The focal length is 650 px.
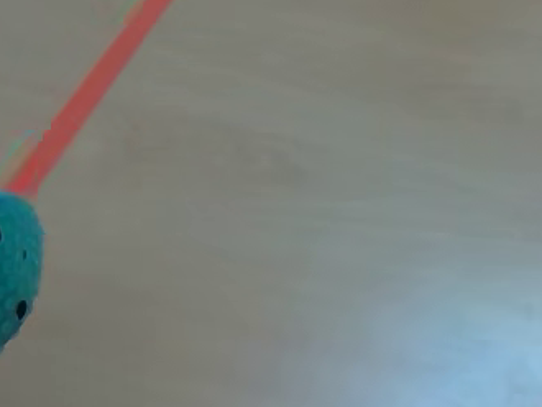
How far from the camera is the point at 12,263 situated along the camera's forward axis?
106mm

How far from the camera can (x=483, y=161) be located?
42.7cm

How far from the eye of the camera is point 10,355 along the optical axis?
350mm

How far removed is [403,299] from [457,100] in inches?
6.96

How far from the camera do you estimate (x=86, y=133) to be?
44.8 cm

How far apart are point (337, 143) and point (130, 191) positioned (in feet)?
0.45

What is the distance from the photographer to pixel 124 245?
0.39 m

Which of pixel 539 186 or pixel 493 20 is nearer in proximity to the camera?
pixel 539 186

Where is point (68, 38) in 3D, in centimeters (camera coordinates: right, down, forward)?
(-15.1, -12.5, 50.9)

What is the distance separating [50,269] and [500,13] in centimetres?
40.4

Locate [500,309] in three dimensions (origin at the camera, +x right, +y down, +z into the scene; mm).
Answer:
(132, 61, 357)

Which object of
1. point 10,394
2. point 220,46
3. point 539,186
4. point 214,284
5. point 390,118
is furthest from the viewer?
point 220,46

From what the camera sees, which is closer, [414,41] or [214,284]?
[214,284]

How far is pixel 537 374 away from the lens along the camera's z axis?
1.088 feet

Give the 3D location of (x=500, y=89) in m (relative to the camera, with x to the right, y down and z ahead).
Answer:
(0.174, -0.087, 0.471)

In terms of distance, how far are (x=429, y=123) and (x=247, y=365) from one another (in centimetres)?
21.7

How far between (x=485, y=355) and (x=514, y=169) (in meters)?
0.14

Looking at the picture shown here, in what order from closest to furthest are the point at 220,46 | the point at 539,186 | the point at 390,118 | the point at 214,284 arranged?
1. the point at 214,284
2. the point at 539,186
3. the point at 390,118
4. the point at 220,46

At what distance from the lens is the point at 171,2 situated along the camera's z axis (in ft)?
1.76

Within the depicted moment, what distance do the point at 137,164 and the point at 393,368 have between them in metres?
0.21

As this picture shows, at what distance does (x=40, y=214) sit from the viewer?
407 mm

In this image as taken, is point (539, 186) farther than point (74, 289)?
Yes

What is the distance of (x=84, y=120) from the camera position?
0.46 meters
